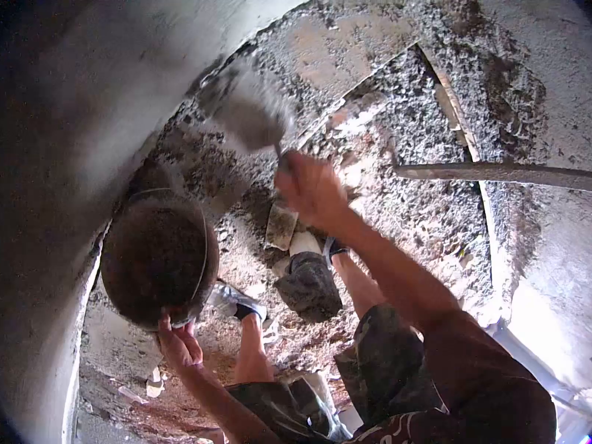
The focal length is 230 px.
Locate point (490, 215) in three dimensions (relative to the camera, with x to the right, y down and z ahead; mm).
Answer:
(916, -38, 785)

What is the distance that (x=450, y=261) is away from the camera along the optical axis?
95.5 centimetres

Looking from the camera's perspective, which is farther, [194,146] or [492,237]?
[492,237]

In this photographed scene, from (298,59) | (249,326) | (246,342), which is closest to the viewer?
(298,59)

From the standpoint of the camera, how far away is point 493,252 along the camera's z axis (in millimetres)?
1020

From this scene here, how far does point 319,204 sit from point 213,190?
0.981ft

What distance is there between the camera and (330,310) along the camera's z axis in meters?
0.472

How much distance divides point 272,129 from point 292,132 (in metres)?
0.146

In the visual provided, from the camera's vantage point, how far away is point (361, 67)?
406 millimetres

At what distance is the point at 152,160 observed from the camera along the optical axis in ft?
1.408

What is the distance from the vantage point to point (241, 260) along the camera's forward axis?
704 millimetres

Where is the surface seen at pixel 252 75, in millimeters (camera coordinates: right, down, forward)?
(-92, -300, 393)

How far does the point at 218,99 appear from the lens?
27.2 centimetres

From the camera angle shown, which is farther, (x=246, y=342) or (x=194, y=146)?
(x=246, y=342)

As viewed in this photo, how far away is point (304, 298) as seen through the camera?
0.468 m

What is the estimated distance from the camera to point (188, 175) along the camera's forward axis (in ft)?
1.525

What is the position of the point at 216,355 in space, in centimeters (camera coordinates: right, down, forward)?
(-36.1, 58.7, 84.4)

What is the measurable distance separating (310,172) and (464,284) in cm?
143.6

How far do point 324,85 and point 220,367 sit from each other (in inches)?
45.37

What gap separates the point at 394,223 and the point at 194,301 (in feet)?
2.378

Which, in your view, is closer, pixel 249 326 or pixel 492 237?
pixel 249 326

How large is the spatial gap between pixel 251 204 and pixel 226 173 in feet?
0.490

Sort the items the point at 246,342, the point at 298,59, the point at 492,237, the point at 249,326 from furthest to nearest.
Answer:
the point at 492,237
the point at 249,326
the point at 246,342
the point at 298,59
